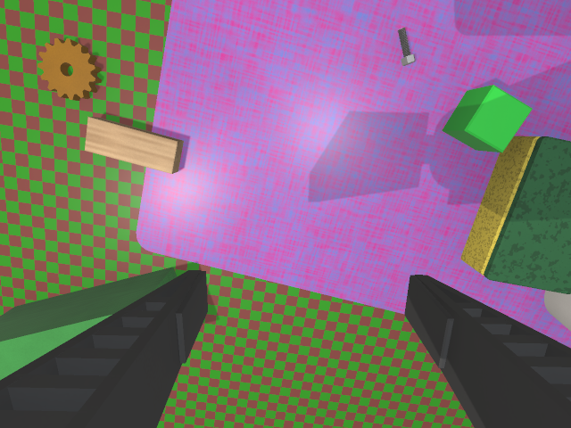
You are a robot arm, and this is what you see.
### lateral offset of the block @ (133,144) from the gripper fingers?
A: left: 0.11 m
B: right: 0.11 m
A

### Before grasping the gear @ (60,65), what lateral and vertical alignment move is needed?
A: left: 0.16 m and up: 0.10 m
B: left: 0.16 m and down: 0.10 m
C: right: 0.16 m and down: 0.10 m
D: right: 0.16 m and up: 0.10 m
A

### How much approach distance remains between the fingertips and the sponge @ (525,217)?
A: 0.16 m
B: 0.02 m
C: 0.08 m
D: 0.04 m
C

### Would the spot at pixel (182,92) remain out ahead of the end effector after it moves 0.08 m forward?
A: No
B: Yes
B

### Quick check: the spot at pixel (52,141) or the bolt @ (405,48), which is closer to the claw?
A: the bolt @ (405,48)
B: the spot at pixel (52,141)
A

